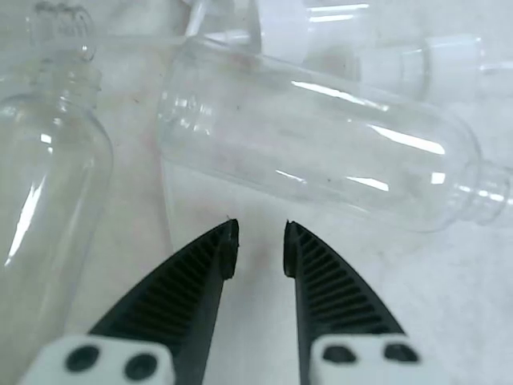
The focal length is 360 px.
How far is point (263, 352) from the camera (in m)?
0.171
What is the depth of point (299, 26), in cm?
17.2
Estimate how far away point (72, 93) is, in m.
0.170
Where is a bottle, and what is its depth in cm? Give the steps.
Pixel: (284, 130)
Edge pixels: (321, 204), (357, 84)
Size in pixels = √((357 - 321)² + (204 - 84)²) = 125 px
Real size ≈ 6.1 cm
Distance from the camera = focal length × real size / size in pixels = 360 × 6.1 / 125 = 17.6 cm
